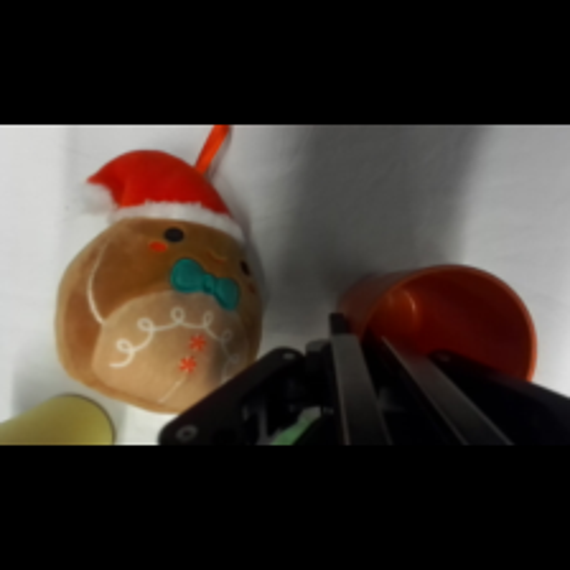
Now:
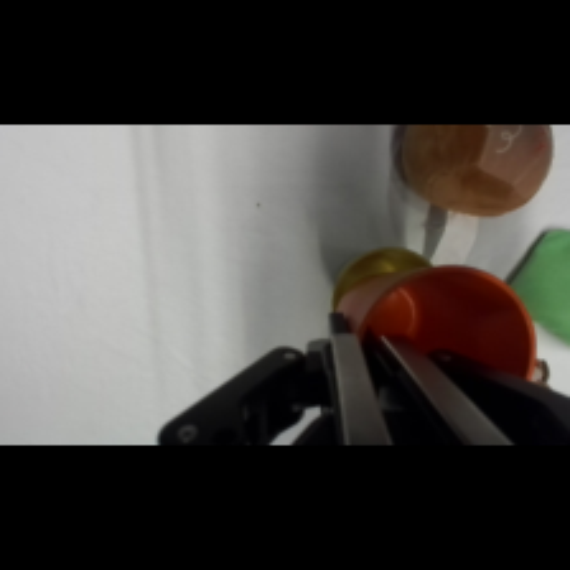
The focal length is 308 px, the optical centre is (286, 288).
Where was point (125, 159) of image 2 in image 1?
out of view
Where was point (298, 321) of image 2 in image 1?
out of view
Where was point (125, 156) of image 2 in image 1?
out of view
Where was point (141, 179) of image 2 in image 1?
out of view
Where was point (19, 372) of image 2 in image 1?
out of view
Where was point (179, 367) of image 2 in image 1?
out of view
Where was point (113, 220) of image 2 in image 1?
out of view
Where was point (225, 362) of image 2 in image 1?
out of view
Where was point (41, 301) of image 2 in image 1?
out of view
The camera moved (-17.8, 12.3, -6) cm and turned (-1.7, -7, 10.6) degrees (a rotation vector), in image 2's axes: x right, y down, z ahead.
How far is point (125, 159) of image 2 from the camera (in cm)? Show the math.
In image 1: out of view, so can't triangulate
Depth ≈ 29.0 cm
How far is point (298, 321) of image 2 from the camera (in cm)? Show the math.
In image 1: out of view, so can't triangulate
Depth ≈ 30.6 cm
